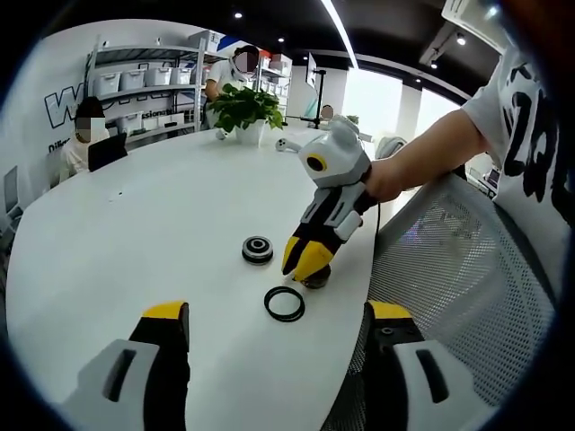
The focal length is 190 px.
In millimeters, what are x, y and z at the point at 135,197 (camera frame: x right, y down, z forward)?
(-368, -54, 363)

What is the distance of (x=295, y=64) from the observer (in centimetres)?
420.6

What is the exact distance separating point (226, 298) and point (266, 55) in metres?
4.86

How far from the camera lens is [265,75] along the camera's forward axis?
3390 mm

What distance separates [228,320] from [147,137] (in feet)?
9.34

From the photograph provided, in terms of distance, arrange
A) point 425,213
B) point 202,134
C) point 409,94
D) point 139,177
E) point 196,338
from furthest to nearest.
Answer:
point 409,94, point 202,134, point 139,177, point 425,213, point 196,338

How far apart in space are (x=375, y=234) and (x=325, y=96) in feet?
17.64

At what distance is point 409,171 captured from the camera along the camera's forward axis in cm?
23.4

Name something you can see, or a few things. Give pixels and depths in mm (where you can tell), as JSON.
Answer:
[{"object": "mesh chair", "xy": [450, 269]}, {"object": "potted plant", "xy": [244, 104], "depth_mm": 710}, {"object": "loose black rubber ring", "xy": [268, 304]}, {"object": "small metal wheel", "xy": [317, 280], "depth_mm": 222}]

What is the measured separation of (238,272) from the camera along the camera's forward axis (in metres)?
0.24

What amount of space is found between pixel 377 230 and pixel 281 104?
14.673 ft

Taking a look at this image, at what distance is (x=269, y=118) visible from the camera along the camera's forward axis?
28.63 inches

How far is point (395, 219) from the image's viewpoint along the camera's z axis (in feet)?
1.06

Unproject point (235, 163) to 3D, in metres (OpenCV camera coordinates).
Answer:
(-0.159, -0.181, 0.597)

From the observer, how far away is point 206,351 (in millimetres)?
144

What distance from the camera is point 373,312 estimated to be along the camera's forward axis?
9.1cm

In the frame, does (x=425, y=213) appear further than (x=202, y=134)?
No

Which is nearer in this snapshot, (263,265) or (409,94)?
(263,265)
